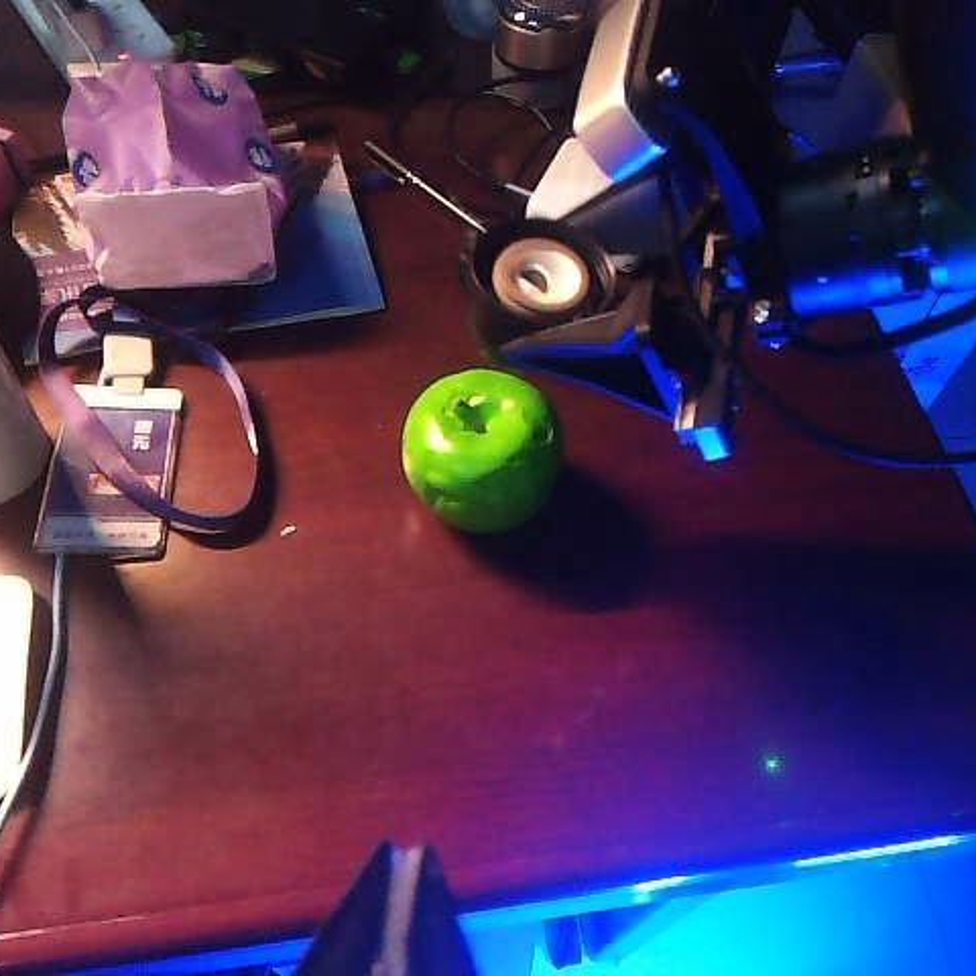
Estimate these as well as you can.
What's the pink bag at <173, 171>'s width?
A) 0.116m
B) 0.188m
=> A) 0.116m
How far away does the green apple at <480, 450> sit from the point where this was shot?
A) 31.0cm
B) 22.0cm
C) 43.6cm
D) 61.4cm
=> C) 43.6cm
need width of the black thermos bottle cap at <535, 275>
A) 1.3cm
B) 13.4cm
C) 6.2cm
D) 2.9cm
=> C) 6.2cm
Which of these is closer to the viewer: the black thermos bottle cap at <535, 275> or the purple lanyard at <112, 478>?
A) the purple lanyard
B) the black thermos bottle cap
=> B) the black thermos bottle cap
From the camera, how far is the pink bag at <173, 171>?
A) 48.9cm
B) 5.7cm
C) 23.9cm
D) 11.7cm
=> A) 48.9cm
